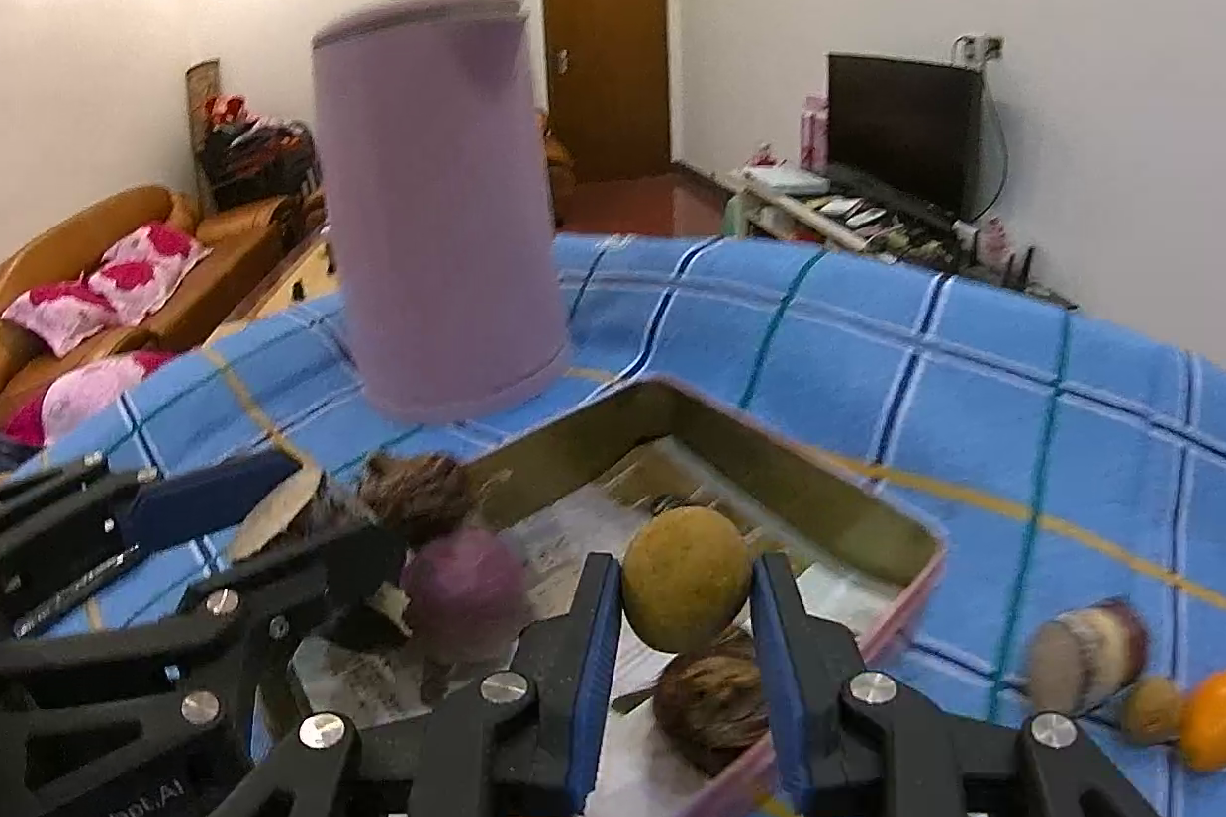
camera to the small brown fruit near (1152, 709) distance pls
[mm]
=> Estimated at 140 millimeters.
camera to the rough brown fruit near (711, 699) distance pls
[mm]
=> Estimated at 152 millimeters.
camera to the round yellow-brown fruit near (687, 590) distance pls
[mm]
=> Estimated at 109 millimeters.
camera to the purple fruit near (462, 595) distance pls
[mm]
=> Estimated at 167 millimeters.
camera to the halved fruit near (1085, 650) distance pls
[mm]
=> Estimated at 151 millimeters.
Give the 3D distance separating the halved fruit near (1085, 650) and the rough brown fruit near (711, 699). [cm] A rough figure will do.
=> Around 12 centimeters.
